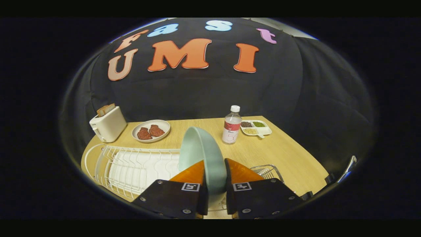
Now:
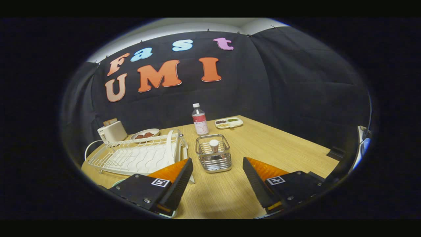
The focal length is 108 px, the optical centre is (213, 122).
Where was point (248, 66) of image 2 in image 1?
[285, 65]
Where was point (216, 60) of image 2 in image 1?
[256, 49]
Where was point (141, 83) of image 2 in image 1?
[153, 61]
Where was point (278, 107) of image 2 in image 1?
[299, 115]
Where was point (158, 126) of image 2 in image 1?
[166, 115]
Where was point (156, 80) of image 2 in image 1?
[175, 58]
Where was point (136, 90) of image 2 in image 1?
[146, 68]
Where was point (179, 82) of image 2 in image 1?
[205, 65]
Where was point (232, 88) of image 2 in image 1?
[264, 85]
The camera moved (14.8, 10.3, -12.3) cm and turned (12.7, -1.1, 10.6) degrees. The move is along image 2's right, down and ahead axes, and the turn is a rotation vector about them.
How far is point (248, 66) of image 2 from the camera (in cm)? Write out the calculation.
Same point in image 1: (285, 65)
Lens distortion: too large to triangulate
Estimated depth ≈ 73.7 cm
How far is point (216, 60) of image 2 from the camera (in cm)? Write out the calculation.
Same point in image 1: (256, 49)
Lens distortion: too large to triangulate
Estimated depth ≈ 67.9 cm
